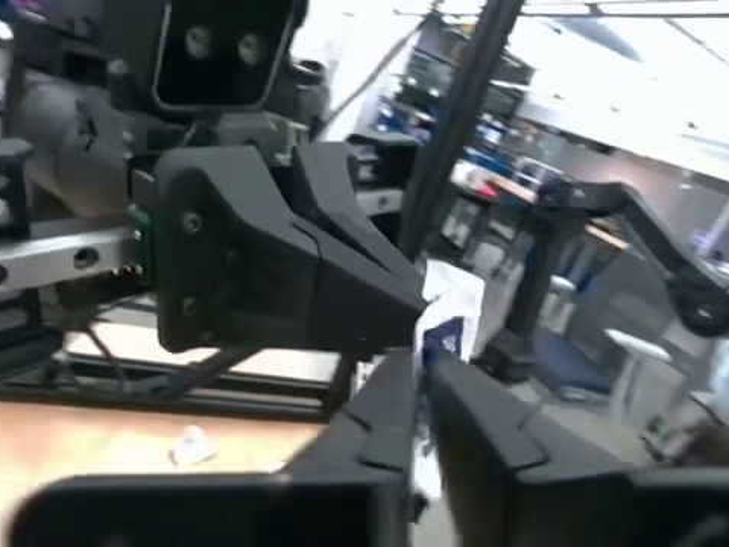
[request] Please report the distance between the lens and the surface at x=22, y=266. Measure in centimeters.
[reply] 11.8 centimeters or so.
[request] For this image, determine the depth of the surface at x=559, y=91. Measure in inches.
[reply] That's 200.8 inches.
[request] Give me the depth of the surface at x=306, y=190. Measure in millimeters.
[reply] The depth is 152 millimeters.
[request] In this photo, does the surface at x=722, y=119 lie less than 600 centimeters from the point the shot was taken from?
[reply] Yes
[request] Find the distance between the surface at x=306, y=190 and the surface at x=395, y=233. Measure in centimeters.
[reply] It's about 9.1 centimeters.
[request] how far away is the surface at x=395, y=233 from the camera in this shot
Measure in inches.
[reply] The depth is 9.3 inches.
